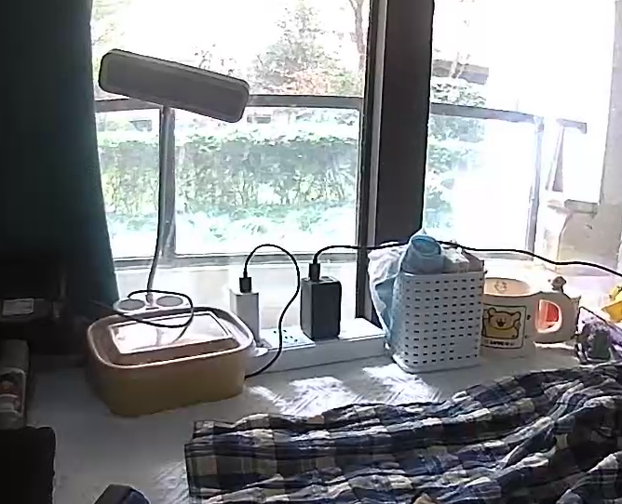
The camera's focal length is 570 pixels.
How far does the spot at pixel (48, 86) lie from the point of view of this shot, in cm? 52.9 cm.
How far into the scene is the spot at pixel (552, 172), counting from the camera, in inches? 92.3 in.
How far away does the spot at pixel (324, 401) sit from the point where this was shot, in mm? 559 mm.
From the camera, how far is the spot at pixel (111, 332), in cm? 55.3 cm.
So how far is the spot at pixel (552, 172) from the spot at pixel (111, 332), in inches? 87.7 in.
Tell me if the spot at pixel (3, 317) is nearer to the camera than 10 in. No.
